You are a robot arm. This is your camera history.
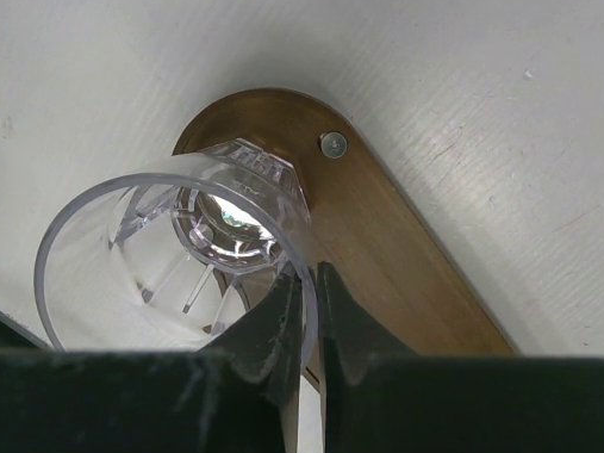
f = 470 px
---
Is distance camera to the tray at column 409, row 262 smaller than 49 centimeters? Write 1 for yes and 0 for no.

1

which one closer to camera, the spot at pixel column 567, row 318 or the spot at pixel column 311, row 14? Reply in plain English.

Checking the spot at pixel column 567, row 318 against the spot at pixel column 311, row 14, the one with less depth is the spot at pixel column 311, row 14.

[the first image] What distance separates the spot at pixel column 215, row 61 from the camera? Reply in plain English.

Relative to the camera, the spot at pixel column 215, row 61 sits at a depth of 22.5 centimeters.

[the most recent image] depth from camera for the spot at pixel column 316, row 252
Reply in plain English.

The image puts the spot at pixel column 316, row 252 at a depth of 22.8 centimeters.

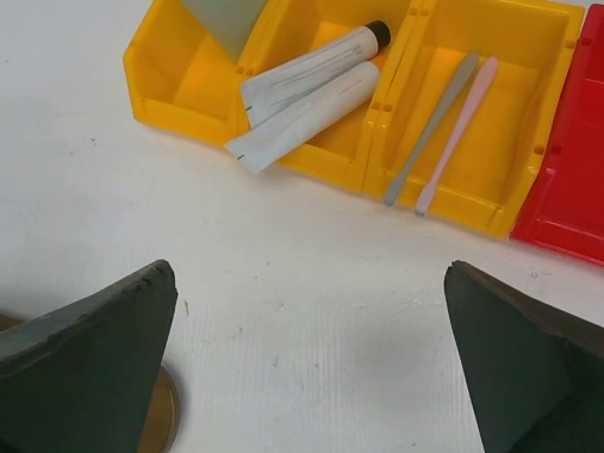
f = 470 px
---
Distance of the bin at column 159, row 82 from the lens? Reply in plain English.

The range from the camera to the bin at column 159, row 82 is 45.6 centimeters.

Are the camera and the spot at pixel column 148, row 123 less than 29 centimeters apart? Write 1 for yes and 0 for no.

0

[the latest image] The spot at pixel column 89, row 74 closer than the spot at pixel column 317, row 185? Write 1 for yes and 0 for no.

0

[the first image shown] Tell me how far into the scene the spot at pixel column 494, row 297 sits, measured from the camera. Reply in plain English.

The camera depth at the spot at pixel column 494, row 297 is 25.3 centimeters.

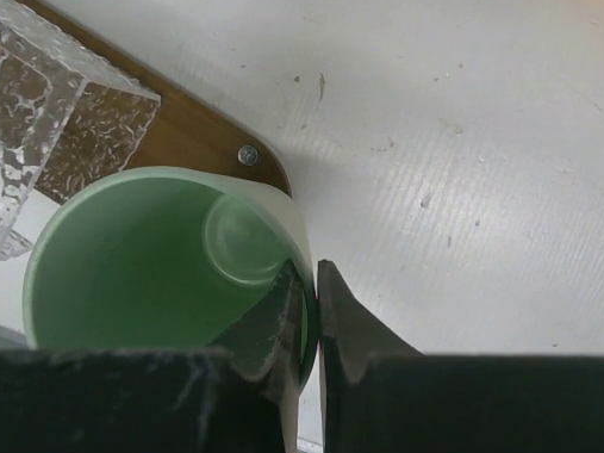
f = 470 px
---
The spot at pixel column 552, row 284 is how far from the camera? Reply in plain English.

The spot at pixel column 552, row 284 sits 29.2 centimeters from the camera.

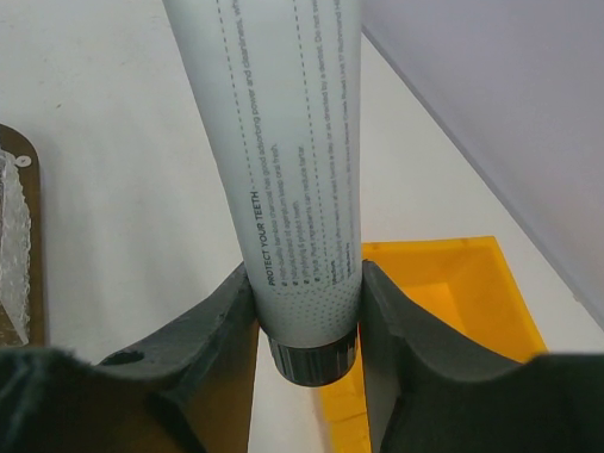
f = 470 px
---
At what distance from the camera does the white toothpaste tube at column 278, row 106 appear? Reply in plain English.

The camera is separated from the white toothpaste tube at column 278, row 106 by 8.6 centimeters.

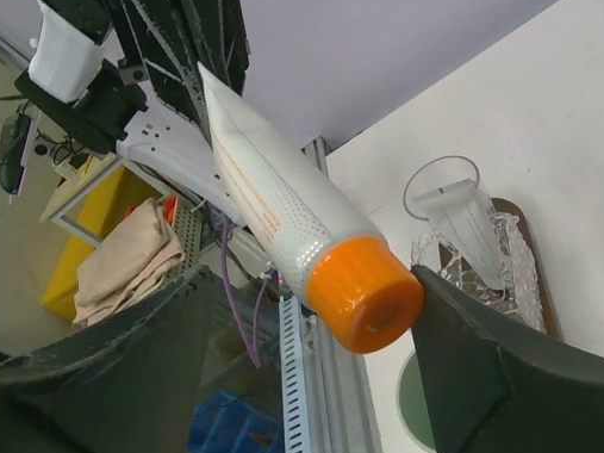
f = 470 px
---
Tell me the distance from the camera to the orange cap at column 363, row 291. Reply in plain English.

The camera sees the orange cap at column 363, row 291 at a depth of 11.8 centimeters.

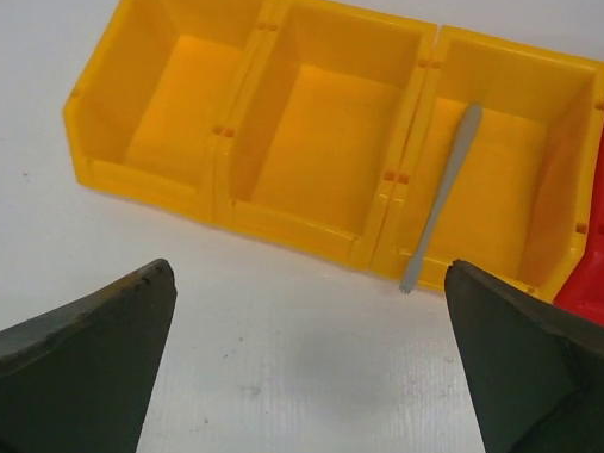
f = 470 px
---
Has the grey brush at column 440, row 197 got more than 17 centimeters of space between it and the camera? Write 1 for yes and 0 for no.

1

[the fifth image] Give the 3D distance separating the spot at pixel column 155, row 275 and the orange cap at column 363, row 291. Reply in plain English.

The straight-line distance between the spot at pixel column 155, row 275 and the orange cap at column 363, row 291 is 79.8 centimeters.

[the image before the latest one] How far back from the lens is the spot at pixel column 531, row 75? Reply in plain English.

In camera coordinates, the spot at pixel column 531, row 75 has a depth of 64.5 centimeters.

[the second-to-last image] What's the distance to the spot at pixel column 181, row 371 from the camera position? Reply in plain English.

The estimated depth of the spot at pixel column 181, row 371 from the camera is 11.1 centimeters.

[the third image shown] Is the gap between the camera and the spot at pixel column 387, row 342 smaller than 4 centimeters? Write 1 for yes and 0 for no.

0

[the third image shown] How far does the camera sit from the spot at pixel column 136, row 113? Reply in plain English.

The spot at pixel column 136, row 113 lies at roughly 27.5 centimeters from the camera.

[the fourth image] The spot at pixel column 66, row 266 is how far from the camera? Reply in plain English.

The depth of the spot at pixel column 66, row 266 is 37.3 centimeters.

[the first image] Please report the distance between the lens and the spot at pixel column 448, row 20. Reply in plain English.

The image puts the spot at pixel column 448, row 20 at a depth of 20.5 centimeters.

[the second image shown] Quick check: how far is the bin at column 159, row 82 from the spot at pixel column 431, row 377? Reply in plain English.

The bin at column 159, row 82 and the spot at pixel column 431, row 377 are 36.9 centimeters apart.

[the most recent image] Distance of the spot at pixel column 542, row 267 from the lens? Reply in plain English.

Looking through the camera, the spot at pixel column 542, row 267 is about 30.5 centimeters away.

